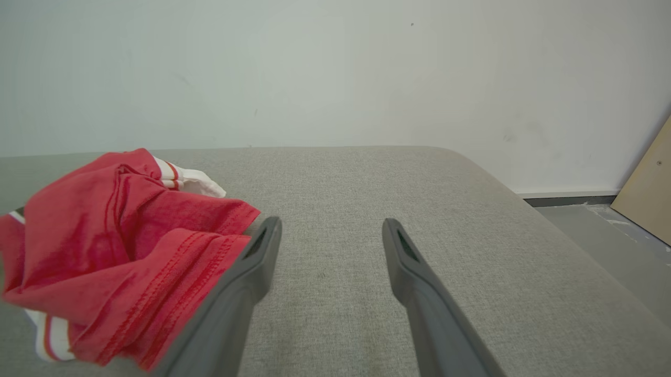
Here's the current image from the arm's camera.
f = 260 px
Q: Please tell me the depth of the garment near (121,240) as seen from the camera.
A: 0.158 metres.
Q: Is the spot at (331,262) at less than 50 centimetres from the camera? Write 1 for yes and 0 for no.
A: 1
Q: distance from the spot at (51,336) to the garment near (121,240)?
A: 0.069 metres.
